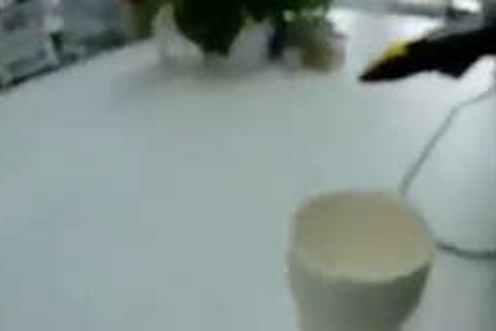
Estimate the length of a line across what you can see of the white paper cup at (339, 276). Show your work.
Physical span: about 6.6 cm
Opposite edges: (288, 263), (420, 298)
Apparent span = sqrt((420 - 288)^2 + (298 - 263)^2) = 137 px
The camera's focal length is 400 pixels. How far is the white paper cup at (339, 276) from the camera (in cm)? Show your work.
Depth = focal length * physical span / apparent span = 400 * 6.6 / 137 = 19.3 cm
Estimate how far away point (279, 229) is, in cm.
38.7
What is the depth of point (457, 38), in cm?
31.2
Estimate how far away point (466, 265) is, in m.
0.330
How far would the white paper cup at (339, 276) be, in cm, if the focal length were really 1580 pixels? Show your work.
Depth = focal length * physical span / apparent span = 1580 * 6.6 / 137 = 76.1 cm
